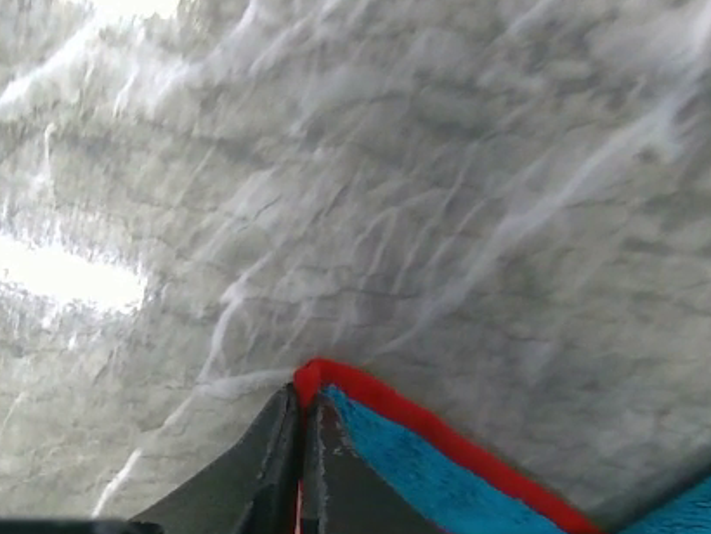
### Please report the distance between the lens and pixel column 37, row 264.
That's 136 mm.

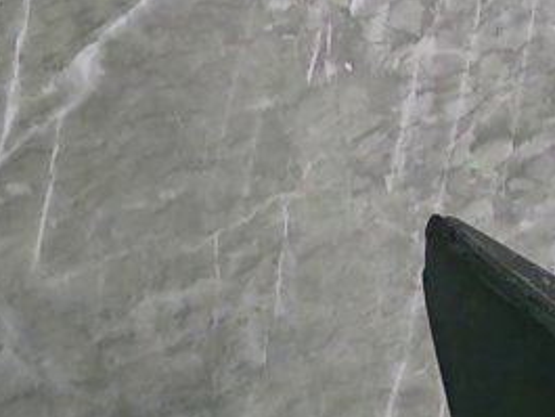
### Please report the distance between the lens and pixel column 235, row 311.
That's 345 mm.

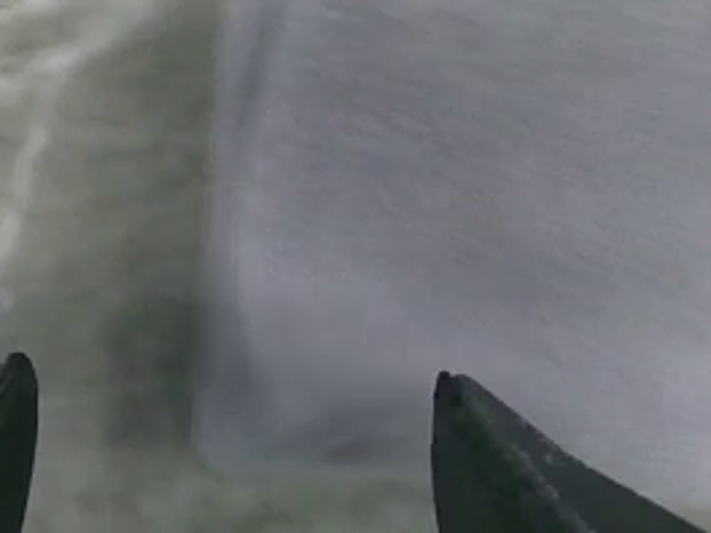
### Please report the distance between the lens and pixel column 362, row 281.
That's 195 mm.

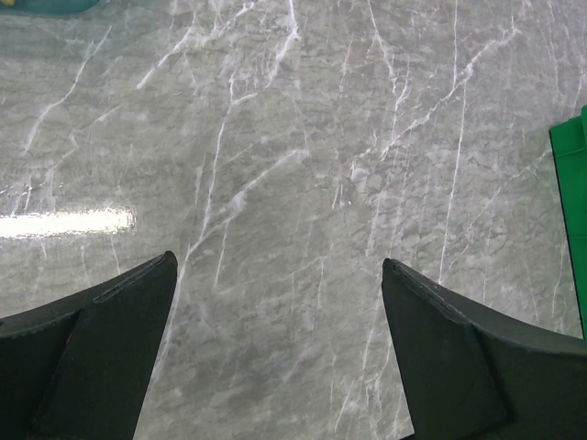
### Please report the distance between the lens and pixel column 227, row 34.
That's 349 mm.

